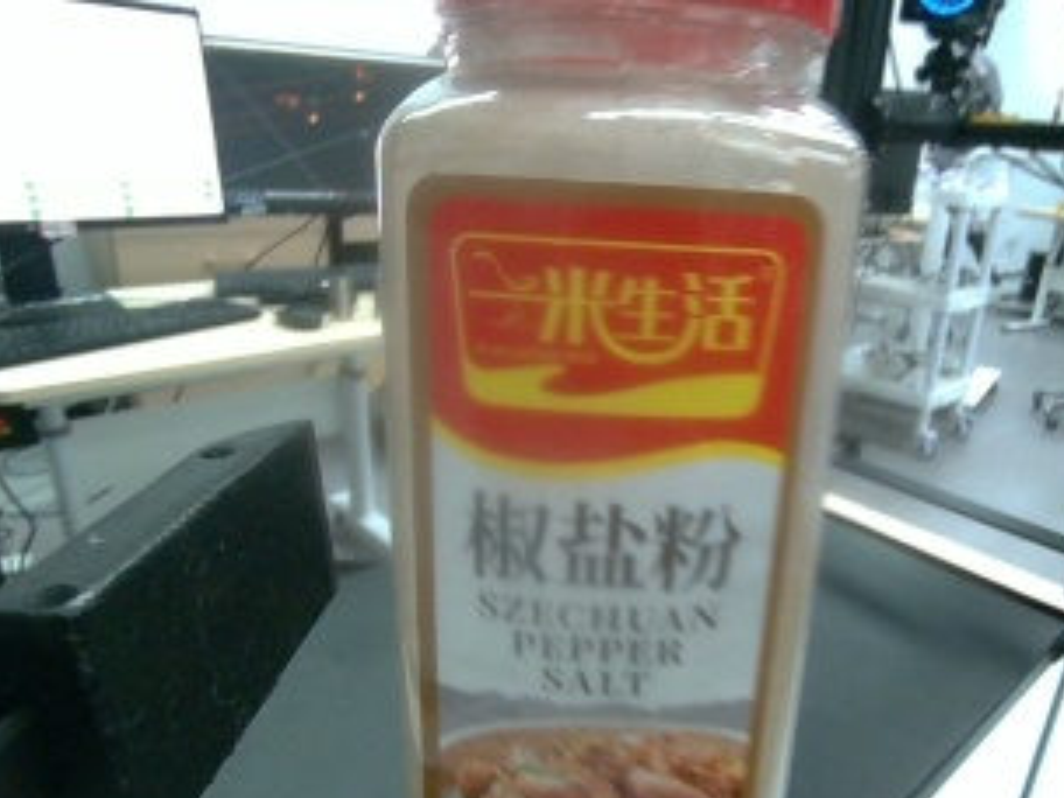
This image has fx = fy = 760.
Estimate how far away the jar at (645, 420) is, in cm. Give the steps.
Actual size ≈ 6.7 cm
Opposite edges: (386, 420), (834, 420)
Size in pixels = 834 - 386 = 448 px
Depth = focal length × actual size / size in pixels = 760 × 6.7 / 448 = 11.4 cm
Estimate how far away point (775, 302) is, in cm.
10.4
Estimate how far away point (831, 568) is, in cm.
32.6
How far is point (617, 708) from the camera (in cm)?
12.0
